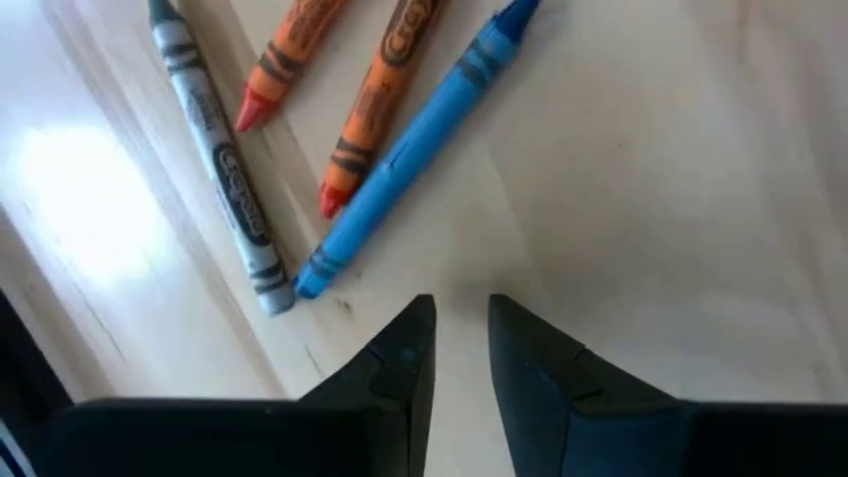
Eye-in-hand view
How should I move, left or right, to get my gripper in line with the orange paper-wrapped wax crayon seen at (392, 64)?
left
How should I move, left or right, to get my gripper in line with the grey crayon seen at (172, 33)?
left
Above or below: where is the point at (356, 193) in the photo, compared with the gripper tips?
above
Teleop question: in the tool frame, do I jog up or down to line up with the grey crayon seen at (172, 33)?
up
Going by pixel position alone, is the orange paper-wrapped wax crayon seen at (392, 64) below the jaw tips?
no
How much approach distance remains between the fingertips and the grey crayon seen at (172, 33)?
2.0 centimeters
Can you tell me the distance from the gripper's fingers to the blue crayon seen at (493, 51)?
6.2 centimeters
